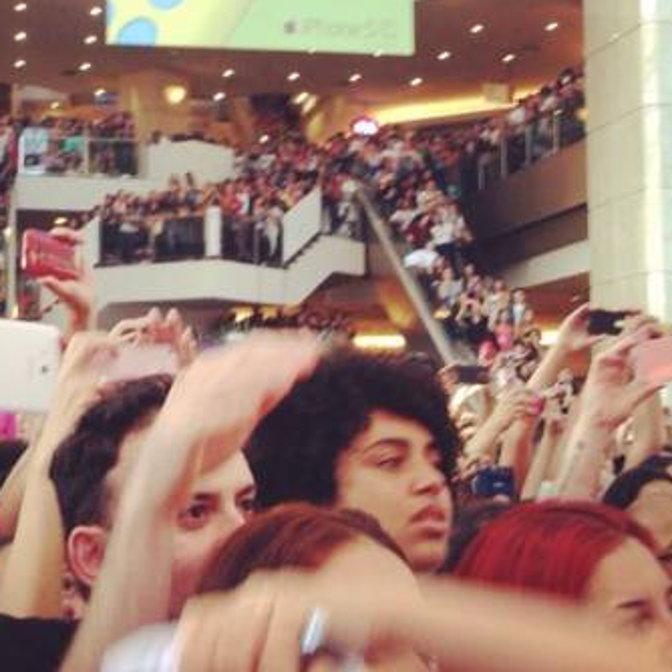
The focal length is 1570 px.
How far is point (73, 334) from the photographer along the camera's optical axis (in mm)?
2720

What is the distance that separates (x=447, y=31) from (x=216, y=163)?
4040 mm

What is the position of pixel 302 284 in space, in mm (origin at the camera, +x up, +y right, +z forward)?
(621, -402, 18967)

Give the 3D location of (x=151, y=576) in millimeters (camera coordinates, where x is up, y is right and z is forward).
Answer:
(-224, -172, 1471)

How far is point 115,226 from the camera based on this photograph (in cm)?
1816

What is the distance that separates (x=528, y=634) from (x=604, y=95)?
1325cm

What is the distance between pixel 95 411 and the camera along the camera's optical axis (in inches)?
83.4

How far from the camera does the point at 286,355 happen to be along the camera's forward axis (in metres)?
1.55

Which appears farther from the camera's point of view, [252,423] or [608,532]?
[608,532]

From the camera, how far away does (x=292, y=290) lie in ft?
61.8

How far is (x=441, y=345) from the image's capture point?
16740mm

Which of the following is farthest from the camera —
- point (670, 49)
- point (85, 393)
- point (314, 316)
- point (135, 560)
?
point (314, 316)

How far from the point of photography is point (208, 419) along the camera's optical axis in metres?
1.50

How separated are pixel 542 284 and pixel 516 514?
59.1ft

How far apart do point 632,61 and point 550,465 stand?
9.16 m

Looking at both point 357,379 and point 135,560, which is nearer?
point 135,560

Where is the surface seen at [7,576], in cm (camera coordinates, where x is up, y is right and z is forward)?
(-32, -44, 211)

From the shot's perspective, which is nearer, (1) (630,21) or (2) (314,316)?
(1) (630,21)

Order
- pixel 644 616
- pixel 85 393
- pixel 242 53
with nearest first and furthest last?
pixel 644 616 < pixel 85 393 < pixel 242 53

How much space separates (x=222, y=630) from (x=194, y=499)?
2.39 ft

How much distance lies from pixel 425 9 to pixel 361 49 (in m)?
11.1

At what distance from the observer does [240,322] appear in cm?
1794

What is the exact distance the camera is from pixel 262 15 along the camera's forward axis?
10.6 meters
